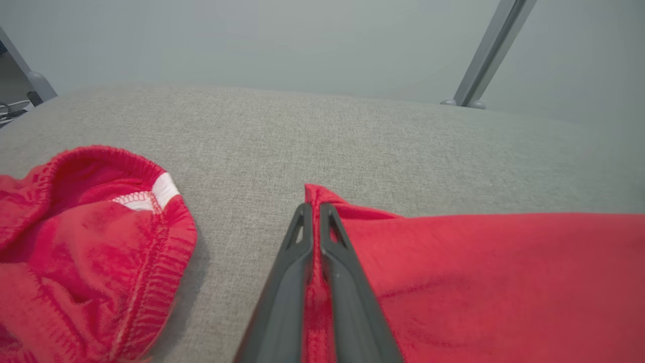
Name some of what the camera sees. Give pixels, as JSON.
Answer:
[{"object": "garment", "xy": [453, 273]}]

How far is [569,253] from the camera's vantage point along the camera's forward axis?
133 mm

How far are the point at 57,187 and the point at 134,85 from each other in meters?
0.195

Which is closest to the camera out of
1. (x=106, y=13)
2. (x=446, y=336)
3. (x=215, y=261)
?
(x=446, y=336)

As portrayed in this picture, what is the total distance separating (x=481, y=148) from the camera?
21.2 cm

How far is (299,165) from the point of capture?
0.184 metres

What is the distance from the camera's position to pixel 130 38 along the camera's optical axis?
44.2 centimetres

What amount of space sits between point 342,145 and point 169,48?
0.446 metres

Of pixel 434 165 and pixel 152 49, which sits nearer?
pixel 434 165

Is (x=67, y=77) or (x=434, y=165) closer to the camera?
(x=434, y=165)

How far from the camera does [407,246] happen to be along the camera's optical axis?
0.127 m

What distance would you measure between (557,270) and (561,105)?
59.7 cm

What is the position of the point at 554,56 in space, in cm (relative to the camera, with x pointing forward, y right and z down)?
(45.0, 44.6, -22.7)

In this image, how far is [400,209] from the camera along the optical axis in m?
0.159

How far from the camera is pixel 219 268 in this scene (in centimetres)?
12.8

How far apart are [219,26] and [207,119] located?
297mm

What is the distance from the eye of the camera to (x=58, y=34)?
1.405 ft

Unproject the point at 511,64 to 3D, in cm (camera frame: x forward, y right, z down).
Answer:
(47.0, 37.3, -21.6)
